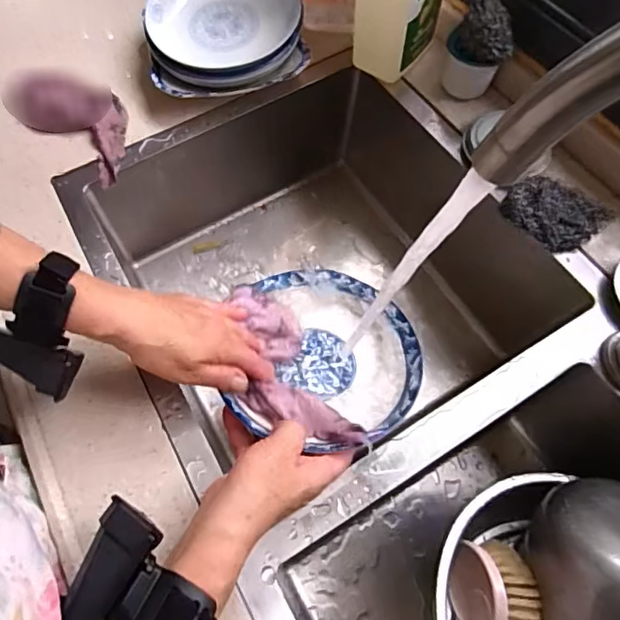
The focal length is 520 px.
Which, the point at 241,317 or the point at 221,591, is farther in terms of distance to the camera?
the point at 241,317

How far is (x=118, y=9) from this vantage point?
60.9cm

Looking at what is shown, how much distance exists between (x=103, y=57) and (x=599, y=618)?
70.8 cm

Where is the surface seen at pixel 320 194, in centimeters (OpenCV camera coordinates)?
(1.2, -16.9, 73.5)

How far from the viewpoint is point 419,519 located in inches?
23.32

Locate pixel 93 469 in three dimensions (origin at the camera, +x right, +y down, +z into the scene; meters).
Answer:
(-0.173, 0.124, 0.412)

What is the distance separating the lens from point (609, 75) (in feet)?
0.613

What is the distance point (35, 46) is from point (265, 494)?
23.83 inches

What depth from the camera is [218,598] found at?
33.6cm

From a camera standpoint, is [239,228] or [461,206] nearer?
[461,206]

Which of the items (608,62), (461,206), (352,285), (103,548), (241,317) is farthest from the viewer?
(352,285)

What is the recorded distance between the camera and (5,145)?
0.514 metres

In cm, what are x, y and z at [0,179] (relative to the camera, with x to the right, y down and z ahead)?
(-32.9, -13.7, 49.6)

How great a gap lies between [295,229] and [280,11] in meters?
0.284

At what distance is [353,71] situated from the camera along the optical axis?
0.591 metres

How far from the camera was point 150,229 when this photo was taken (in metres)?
0.653

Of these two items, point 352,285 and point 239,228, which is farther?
point 239,228

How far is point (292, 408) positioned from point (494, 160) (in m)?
0.275

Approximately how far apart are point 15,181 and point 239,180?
0.923ft

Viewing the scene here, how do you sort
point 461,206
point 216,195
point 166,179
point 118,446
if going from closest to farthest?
1. point 461,206
2. point 118,446
3. point 166,179
4. point 216,195

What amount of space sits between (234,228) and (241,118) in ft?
0.596

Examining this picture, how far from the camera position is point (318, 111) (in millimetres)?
619

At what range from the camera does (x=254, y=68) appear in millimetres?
514
